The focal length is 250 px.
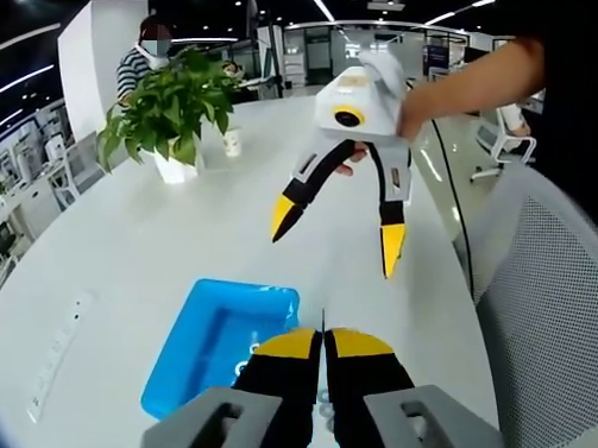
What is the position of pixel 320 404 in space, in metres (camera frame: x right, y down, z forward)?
(0.016, 0.170, 0.191)

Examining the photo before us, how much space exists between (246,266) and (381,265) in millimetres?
189

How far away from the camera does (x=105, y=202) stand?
623mm

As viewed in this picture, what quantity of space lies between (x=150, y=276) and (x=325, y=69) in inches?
241.70

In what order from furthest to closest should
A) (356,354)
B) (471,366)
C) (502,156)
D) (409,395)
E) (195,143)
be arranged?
1. (502,156)
2. (195,143)
3. (471,366)
4. (356,354)
5. (409,395)

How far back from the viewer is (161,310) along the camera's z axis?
299 mm

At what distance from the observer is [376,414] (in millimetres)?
47

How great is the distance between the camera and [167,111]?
435 mm

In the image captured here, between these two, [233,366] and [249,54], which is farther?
[249,54]

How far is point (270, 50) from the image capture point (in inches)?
59.49

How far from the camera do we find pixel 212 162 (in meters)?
0.72

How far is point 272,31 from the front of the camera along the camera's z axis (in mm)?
1454

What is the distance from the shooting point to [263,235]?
1.338 ft

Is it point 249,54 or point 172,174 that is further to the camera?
point 249,54

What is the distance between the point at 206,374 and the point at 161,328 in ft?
0.33

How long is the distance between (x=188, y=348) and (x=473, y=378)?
301mm

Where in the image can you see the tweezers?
[325,326]

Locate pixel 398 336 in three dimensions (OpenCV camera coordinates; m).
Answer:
(0.105, 0.123, 0.236)
